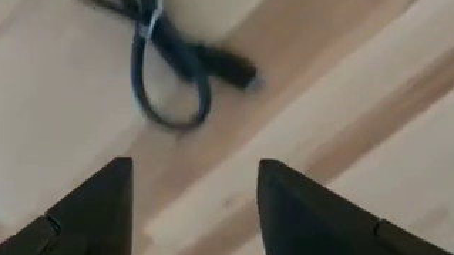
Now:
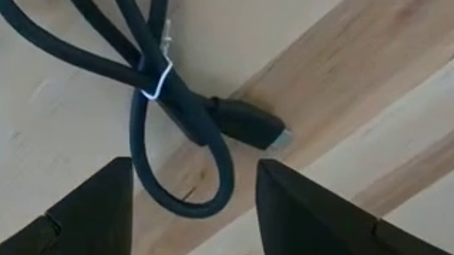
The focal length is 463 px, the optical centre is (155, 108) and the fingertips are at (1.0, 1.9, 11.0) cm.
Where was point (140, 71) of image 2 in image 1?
[139, 18]
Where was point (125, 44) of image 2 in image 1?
out of view
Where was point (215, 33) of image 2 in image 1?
out of view
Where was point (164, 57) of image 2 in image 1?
[158, 2]
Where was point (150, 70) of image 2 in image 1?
[147, 12]
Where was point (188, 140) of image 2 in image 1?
[181, 81]
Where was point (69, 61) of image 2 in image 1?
[86, 10]
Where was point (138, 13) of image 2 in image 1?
out of view
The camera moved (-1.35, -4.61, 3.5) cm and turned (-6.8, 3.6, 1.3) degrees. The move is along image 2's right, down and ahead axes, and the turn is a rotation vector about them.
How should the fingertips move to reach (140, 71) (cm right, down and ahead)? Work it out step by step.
In image 1: (139, 18)
Lens distortion: small
Without the rotation = (139, 18) rotated by (6.8, -3.6, -1.3) degrees = (106, -40)
Parallax in y = -40 - 71 = -111 px
Pixels from centre = -40 - 108 = -148 px
Depth = (focal length * move down - pixels from centre * move ahead) / parallax = (463 * (-4.61) - (-148) * 3.5) / (-111) = (-2134.43 - (-518)) / (-111) = -1616.43 / (-111) = 14.6 cm
Right of the camera = (x - centre x) * depth / focal length = (140 - 155) * 14.6 / 463 = -0.5 cm
Down from the camera = (y - centre y) * depth / focal length = (71 - 108) * 14.6 / 463 = -1.2 cm
Offset = (right, down, depth) - fingertips = (-0.5, -1.2, 14.6) - (1.0, 1.9, 11.0) = (-1.5, -3.1, 3.6) cm
Between the fingers? no
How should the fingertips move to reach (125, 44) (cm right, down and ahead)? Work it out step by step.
In image 1: out of view, so can't triangulate
Estimated depth ~ 14.0 cm
Right of the camera = (x - centre x) * depth / focal length = (125 - 155) * 14.0 / 463 = -0.9 cm
Down from the camera = (y - centre y) * depth / focal length = (44 - 108) * 14.0 / 463 = -1.9 cm
Offset = (right, down, depth) - fingertips = (-0.9, -1.9, 14.0) - (1.0, 1.9, 11.0) = (-1.9, -3.8, 3.0) cm
Between the fingers? no
